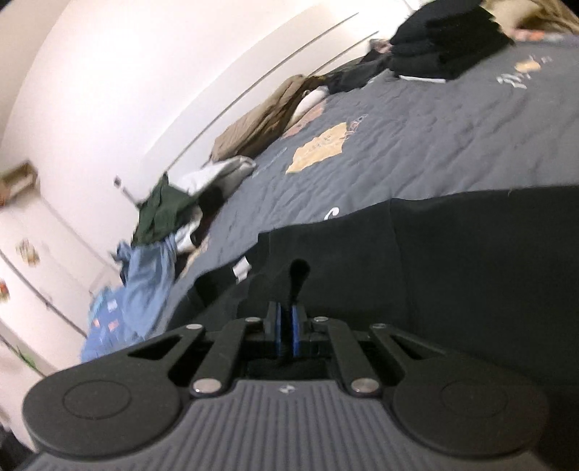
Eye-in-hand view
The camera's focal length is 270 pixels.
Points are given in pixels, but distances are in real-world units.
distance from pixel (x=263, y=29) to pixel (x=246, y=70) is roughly 29 cm
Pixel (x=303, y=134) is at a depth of 90 cm.
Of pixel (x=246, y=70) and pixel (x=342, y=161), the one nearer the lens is pixel (x=342, y=161).
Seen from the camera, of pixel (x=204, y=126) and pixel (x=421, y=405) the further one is pixel (x=204, y=126).
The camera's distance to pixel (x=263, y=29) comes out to 119 cm.
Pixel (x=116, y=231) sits 195 cm from the camera.
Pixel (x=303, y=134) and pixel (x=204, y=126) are 88 cm apart.
